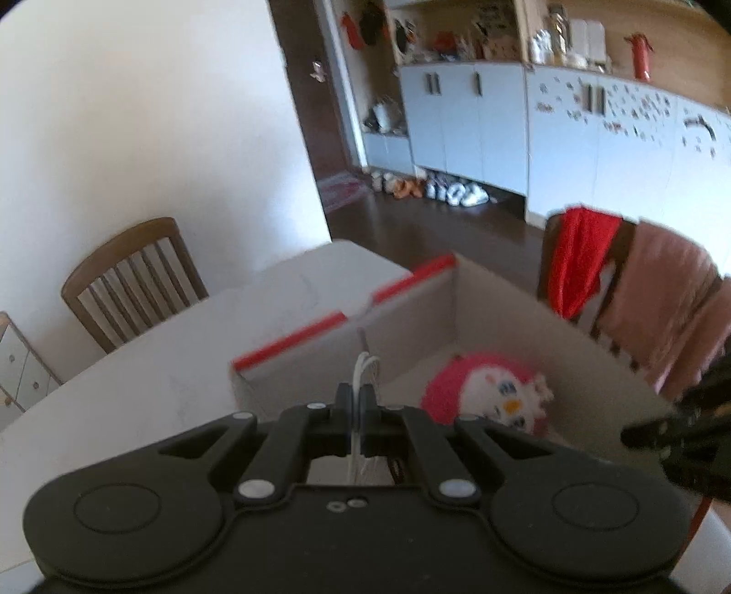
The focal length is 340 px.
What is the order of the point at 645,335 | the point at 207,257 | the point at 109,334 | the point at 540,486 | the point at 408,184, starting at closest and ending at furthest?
the point at 540,486 < the point at 645,335 < the point at 109,334 < the point at 207,257 < the point at 408,184

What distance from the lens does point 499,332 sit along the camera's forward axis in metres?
0.24

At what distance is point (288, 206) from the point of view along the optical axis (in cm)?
109.0

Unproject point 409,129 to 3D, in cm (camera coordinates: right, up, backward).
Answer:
(31.6, 117.9, -199.1)

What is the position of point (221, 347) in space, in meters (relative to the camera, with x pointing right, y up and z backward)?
(-0.160, -0.044, -0.368)

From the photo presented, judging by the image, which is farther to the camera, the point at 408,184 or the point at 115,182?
the point at 408,184

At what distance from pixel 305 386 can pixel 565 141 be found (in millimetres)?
1571

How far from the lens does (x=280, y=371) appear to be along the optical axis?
223mm

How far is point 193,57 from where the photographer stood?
676mm

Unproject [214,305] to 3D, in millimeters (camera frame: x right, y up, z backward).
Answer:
(-198, 6, -435)

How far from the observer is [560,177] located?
132.4 centimetres

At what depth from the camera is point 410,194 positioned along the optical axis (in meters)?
2.19

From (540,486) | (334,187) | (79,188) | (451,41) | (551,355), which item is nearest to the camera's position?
(540,486)

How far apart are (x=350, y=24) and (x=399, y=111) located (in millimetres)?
802

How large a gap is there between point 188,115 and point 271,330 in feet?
2.59

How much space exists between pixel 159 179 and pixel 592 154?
163.3cm

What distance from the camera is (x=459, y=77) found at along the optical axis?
145.6 centimetres

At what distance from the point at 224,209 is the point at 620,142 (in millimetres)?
1526

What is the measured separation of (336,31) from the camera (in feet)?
6.17

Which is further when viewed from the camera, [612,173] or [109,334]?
[612,173]

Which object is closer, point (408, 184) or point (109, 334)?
point (109, 334)

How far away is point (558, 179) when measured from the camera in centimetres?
133.7

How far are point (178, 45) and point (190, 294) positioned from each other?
0.75 metres
